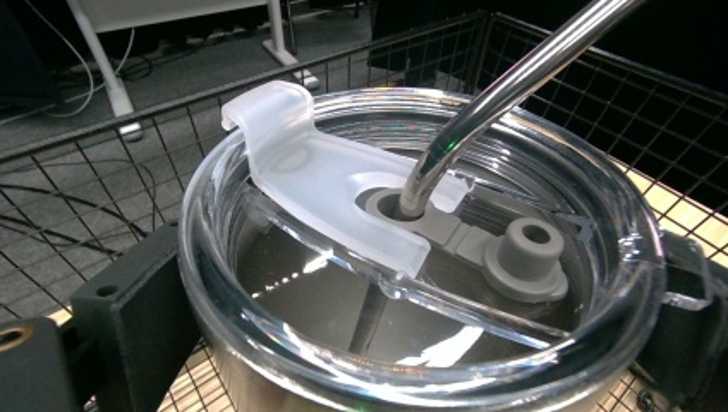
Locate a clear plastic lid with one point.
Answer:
[421, 284]

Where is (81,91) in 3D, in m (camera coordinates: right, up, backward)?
(-1.190, 0.483, -1.555)

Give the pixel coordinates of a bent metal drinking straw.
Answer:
[505, 88]

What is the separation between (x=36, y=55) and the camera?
1.211 m

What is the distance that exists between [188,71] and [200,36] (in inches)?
11.45

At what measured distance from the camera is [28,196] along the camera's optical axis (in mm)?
1181

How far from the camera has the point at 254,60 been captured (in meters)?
1.841

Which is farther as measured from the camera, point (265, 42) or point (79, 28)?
point (265, 42)

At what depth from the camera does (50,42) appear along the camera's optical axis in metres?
1.465

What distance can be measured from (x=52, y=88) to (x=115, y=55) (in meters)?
0.464

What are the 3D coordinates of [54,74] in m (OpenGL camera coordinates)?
(-1.305, 0.555, -1.556)

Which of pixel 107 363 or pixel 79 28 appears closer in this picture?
pixel 107 363

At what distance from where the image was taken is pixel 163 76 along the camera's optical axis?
1.705 meters

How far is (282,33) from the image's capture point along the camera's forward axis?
6.549 ft

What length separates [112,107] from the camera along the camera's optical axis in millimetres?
1498

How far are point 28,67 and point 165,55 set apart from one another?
2.273 ft

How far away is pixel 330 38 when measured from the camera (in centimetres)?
203.8

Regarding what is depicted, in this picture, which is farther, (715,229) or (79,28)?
(79,28)

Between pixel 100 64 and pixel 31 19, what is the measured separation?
0.830 ft
